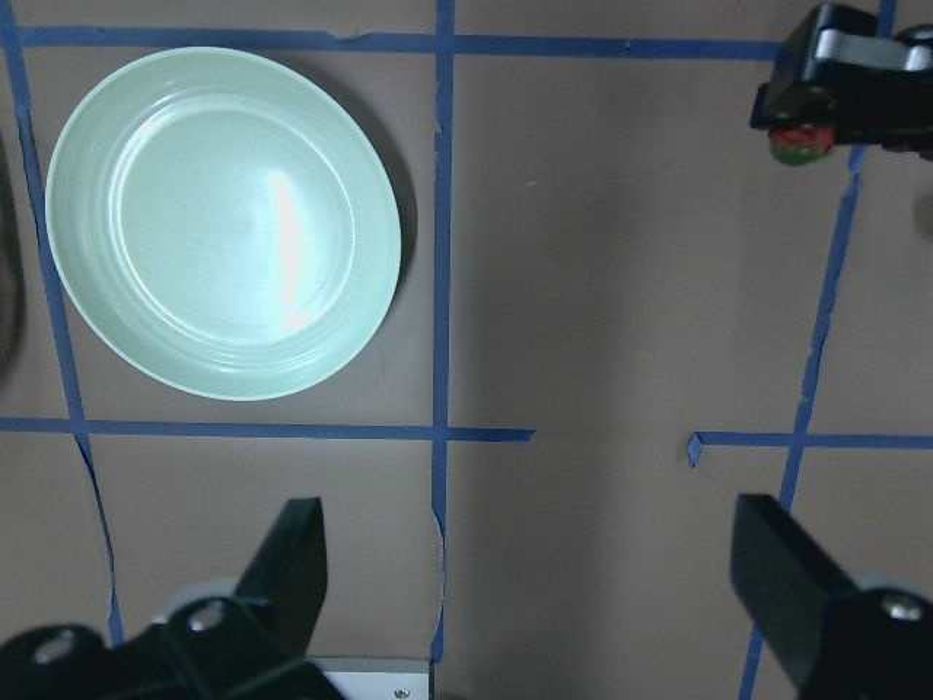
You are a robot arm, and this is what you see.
Would you say the pale green plate is wider than 17 inches?
A: No
B: Yes
Answer: A
